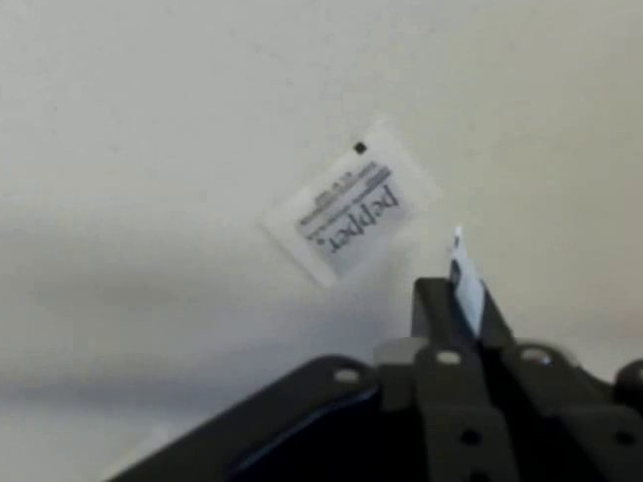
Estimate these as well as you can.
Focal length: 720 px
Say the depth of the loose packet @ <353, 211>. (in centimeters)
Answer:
approximately 18.4cm
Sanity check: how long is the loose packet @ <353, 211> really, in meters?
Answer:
approximately 0.041m
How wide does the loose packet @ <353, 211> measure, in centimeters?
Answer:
approximately 2.6cm
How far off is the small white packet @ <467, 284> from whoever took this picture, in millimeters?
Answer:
approximately 160mm
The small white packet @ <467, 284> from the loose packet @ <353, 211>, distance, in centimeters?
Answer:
approximately 3.8cm
